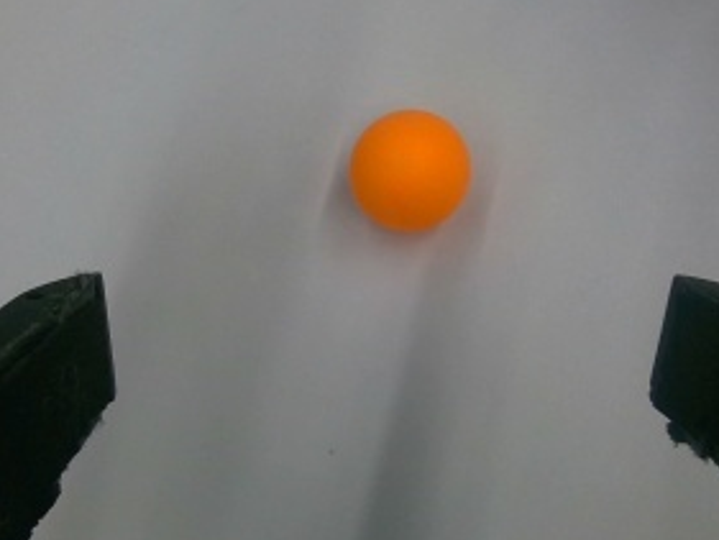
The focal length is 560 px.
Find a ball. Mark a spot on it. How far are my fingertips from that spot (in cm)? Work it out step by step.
Where the fingertips would meet: pixel (380, 293), depth ≈ 11.4 cm
Ball: pixel (410, 170), depth ≈ 17.4 cm
Ahead = object depth - fingertip depth = 17.4 - 11.4 = 6.0 cm
Right of the fingertips ≈ 1.5 cm
Down from the fingertips ≈ -3.4 cm
Straight-line distance = √(ahead² + right² + down²) = √(6.0² + 1.5² + (-3.4)²) = 7.1 cm
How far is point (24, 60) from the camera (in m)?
0.267
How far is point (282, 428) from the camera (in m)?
0.199
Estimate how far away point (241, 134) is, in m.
0.233
